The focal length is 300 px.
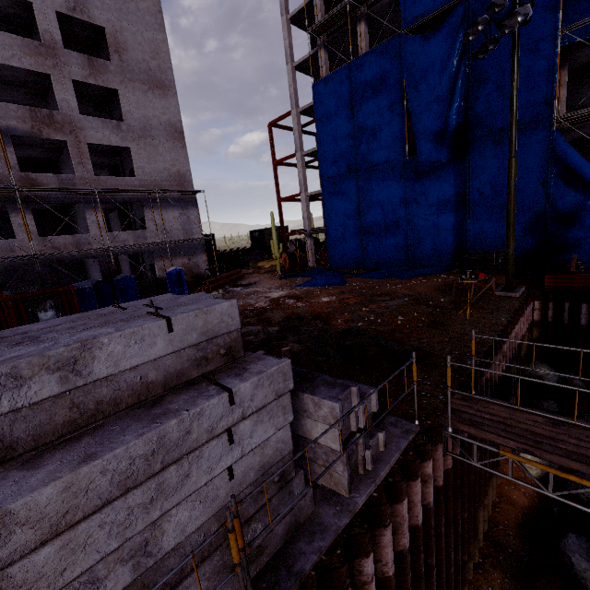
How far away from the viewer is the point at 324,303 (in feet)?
51.1

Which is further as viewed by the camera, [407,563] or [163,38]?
[163,38]

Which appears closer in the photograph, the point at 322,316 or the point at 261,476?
the point at 261,476

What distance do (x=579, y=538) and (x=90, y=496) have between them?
11.8 metres

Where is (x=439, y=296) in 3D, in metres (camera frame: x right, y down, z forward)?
(6.97, 0.07, 14.24)

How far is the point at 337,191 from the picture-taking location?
2580 centimetres

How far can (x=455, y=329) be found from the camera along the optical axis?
9883mm

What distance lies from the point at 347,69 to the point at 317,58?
7.09m

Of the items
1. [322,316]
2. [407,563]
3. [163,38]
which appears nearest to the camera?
[407,563]

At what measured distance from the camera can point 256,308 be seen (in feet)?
54.3

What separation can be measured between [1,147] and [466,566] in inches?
1131

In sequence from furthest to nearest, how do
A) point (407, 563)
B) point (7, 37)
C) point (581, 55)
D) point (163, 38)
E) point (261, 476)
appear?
point (163, 38), point (7, 37), point (581, 55), point (407, 563), point (261, 476)

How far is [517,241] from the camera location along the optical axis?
17781mm

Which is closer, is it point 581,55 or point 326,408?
point 326,408

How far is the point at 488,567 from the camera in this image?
317 inches

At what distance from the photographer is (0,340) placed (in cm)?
301

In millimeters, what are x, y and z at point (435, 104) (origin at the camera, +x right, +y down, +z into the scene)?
(9032, -12231, 18953)

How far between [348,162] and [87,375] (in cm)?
2559

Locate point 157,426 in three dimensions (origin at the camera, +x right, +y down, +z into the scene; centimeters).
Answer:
(-118, 112, 252)

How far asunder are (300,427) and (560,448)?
4022 millimetres

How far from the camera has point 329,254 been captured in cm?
2802

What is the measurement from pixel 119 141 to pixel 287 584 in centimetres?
2732

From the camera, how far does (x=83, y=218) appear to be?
2356 cm
